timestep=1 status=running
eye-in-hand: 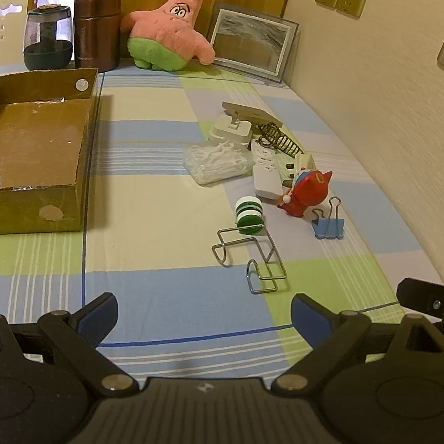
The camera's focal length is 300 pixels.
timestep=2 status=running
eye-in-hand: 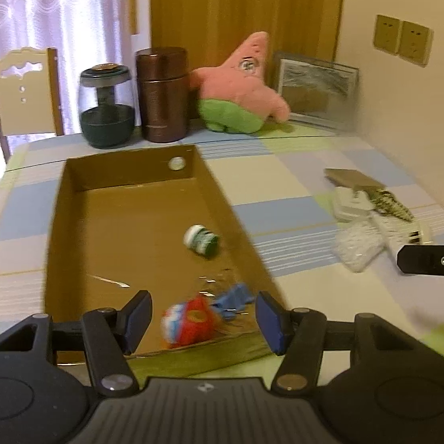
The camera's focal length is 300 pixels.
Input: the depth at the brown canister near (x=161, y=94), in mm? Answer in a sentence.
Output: In camera coordinates, the brown canister near (x=161, y=94) has a depth of 551 mm.
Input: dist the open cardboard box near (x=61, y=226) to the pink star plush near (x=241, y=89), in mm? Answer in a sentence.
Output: The distance separating the open cardboard box near (x=61, y=226) and the pink star plush near (x=241, y=89) is roughly 435 mm.
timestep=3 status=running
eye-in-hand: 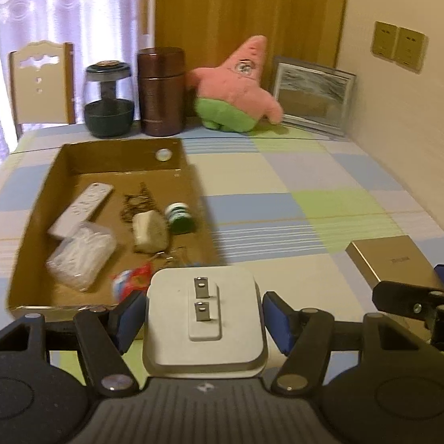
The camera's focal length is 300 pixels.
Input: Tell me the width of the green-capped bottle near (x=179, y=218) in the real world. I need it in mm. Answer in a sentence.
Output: A gripper closing on the green-capped bottle near (x=179, y=218) needs an opening of about 35 mm.
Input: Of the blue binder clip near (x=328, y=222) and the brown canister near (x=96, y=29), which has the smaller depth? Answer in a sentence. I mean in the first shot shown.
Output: Looking at the blue binder clip near (x=328, y=222) and the brown canister near (x=96, y=29), what sits nearer the lens is the blue binder clip.
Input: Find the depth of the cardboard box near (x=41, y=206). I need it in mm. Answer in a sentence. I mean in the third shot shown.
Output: Relative to the camera, the cardboard box near (x=41, y=206) sits at a depth of 352 mm.
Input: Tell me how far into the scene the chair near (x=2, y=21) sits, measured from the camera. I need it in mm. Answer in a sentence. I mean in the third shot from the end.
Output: The camera is separated from the chair near (x=2, y=21) by 862 mm.
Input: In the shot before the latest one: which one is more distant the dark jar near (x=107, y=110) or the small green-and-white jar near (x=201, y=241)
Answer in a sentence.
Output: Comparing the small green-and-white jar near (x=201, y=241) and the dark jar near (x=107, y=110), the more distant object is the dark jar.
